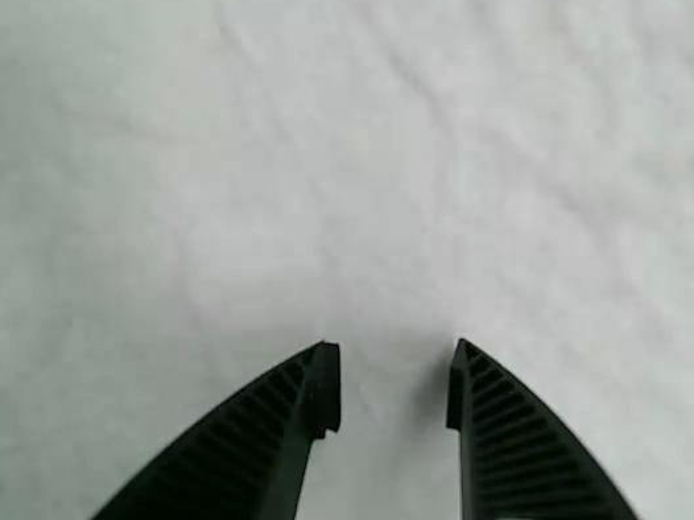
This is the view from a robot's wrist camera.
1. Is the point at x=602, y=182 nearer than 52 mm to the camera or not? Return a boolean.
False
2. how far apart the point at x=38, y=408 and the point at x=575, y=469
Around 121 mm
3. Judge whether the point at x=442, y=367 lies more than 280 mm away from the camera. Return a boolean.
False
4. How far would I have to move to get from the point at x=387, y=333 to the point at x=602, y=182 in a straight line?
Around 55 mm
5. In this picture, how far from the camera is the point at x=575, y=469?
Around 89 mm
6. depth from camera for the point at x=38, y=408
Around 144 mm
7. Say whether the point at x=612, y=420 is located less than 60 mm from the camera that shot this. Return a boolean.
False
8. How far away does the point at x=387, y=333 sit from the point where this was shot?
Around 130 mm
